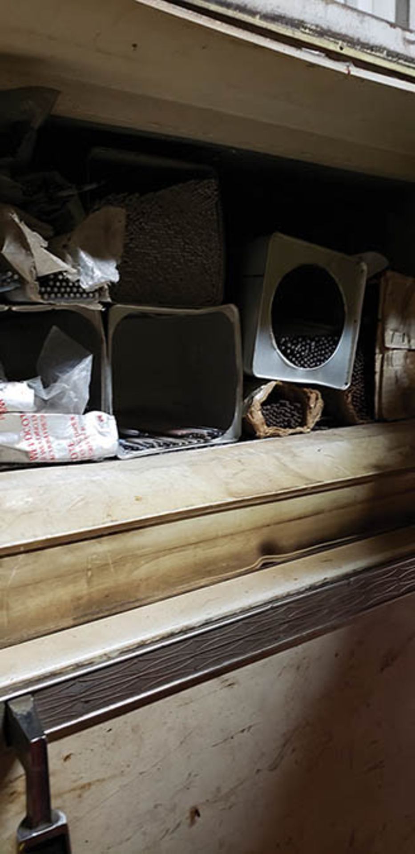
### If I drew a straight line from pixel column 158, row 596 to the light gray metal container near column 265, row 293, how long would it be?
around 0.55 m

### does pixel column 274, row 567 sit closer to the lens than pixel column 414, row 235 does
yes

### closest to cam between the light gray metal container near column 265, row 293 and pixel column 171, row 329?
the light gray metal container near column 265, row 293

### distance from camera to the white plastic bag near column 62, row 375?
around 1.35 m

### Pixel column 158, row 596 — depth?
around 1.24 m

### Estimate the real-world distance between the white plastic bag near column 62, row 375 and pixel column 414, row 235.
around 0.80 m

